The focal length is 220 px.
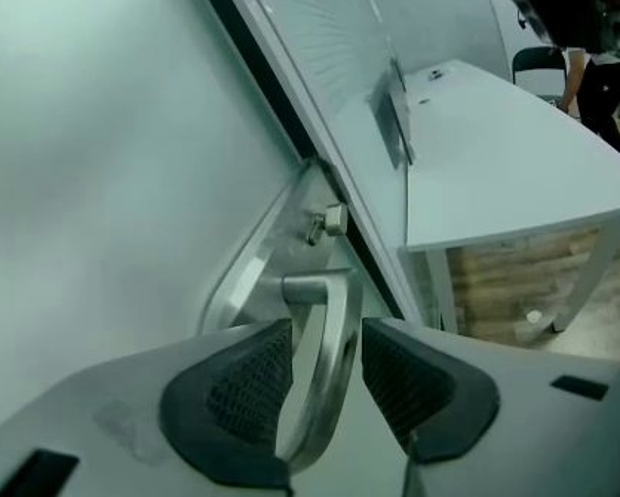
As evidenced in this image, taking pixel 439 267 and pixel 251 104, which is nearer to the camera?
pixel 251 104

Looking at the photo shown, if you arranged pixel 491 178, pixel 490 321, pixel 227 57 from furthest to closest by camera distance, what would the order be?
pixel 490 321, pixel 491 178, pixel 227 57

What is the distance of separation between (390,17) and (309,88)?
2.540 meters

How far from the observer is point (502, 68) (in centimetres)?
129.8

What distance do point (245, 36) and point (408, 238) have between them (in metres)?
0.462

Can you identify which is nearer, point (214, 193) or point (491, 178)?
point (214, 193)

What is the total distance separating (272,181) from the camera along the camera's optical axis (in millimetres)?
193

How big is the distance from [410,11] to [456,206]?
7.858 ft

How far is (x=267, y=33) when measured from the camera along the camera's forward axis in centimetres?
13.9

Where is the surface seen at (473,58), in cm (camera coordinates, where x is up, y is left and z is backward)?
(178.8, -158.7, -135.8)

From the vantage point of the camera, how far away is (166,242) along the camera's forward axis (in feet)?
0.401

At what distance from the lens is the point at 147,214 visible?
113 millimetres

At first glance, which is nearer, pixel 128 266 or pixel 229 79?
pixel 128 266

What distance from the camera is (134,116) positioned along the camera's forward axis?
3.92 inches

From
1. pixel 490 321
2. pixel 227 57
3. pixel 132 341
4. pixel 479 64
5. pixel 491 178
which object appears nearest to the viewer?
pixel 132 341

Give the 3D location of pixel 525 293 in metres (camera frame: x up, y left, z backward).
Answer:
(-0.256, -1.010, -0.809)

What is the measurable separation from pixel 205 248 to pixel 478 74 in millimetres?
1787

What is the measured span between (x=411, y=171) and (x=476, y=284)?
774mm

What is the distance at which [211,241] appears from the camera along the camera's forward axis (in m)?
0.147

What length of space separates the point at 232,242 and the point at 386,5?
2.733 metres

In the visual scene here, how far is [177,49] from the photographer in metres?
0.112

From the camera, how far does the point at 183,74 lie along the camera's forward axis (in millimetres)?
120

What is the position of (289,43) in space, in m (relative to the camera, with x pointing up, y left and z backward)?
(0.191, 0.023, -0.159)
